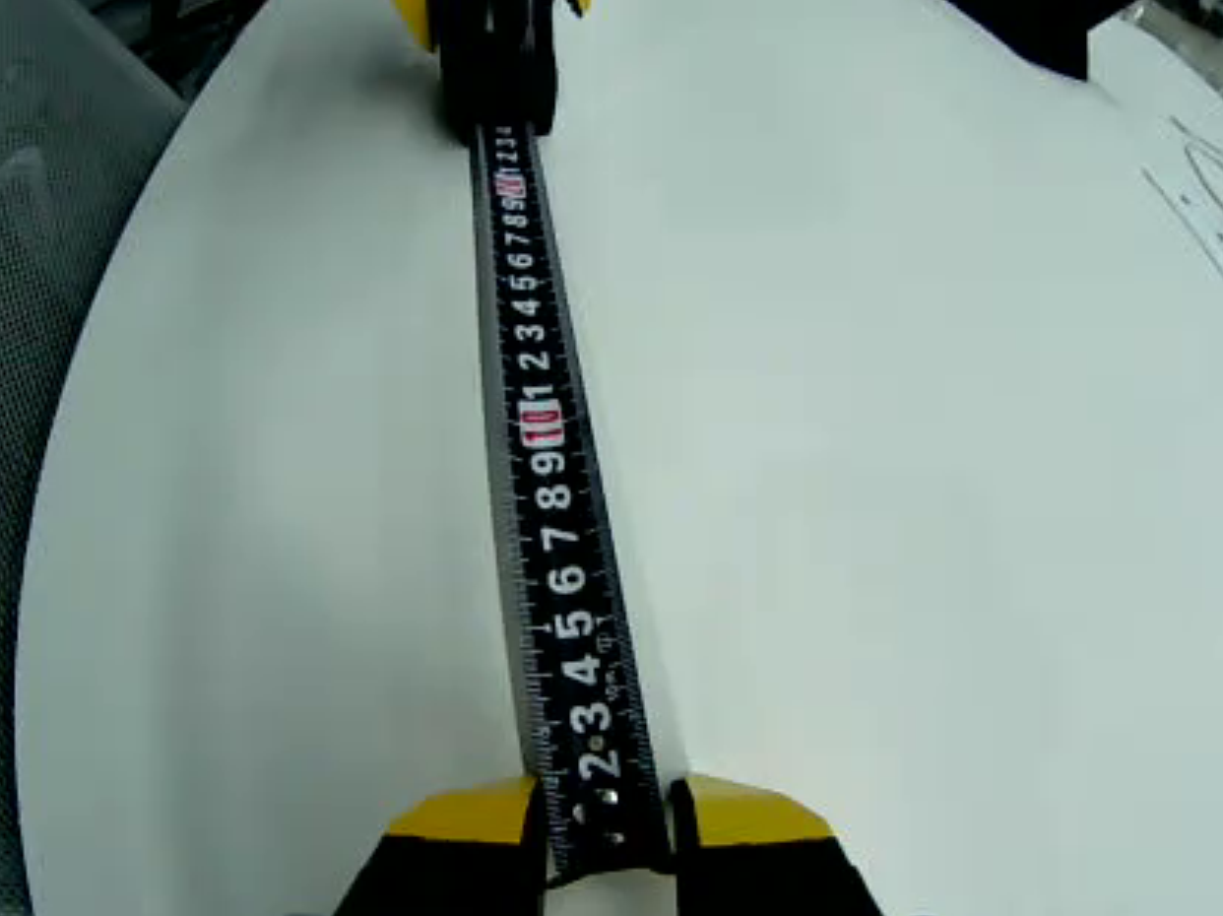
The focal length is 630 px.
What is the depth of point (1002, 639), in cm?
13.4
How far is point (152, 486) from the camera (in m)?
0.16
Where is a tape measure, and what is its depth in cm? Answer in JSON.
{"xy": [571, 639], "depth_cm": 13.1}
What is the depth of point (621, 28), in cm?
27.2
